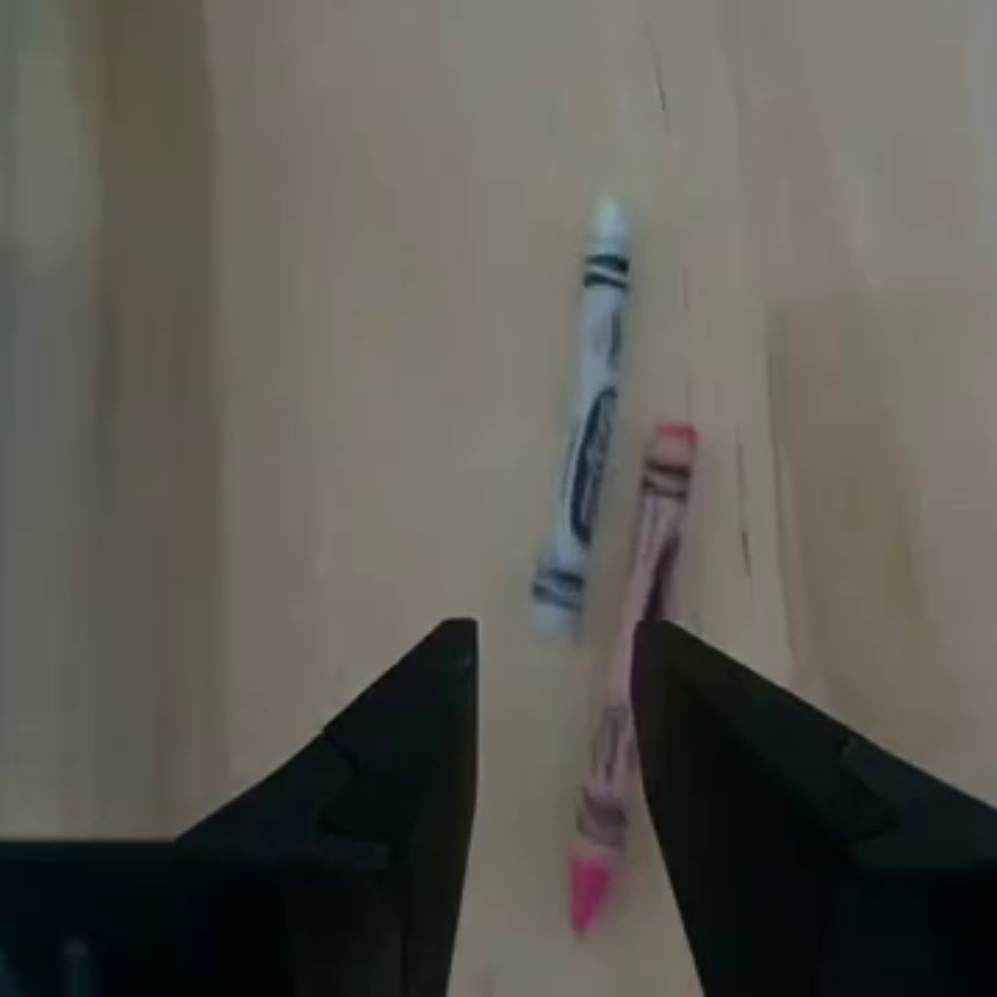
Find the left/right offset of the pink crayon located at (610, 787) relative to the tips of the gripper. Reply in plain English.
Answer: The sideways correction needed to align the end effector with the pink crayon located at (610, 787) is 0.4 in to the right.
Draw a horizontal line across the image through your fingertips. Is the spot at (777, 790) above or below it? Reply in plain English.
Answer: In the image, the spot at (777, 790) is below the fingertips.
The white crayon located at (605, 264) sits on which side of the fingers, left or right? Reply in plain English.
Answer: Aligning the TCP with the white crayon located at (605, 264) requires a shift to the right.
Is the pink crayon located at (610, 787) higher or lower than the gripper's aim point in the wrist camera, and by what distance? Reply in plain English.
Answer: To bring the jaws onto the pink crayon located at (610, 787) vertically in the wrist view, the gripper should travel 1.8 in down.
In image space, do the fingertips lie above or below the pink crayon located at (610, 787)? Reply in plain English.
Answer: In the image, the fingertips are above the pink crayon located at (610, 787).
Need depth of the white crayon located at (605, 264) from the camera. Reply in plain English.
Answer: The white crayon located at (605, 264) lies at roughly 6.9 in from the camera.
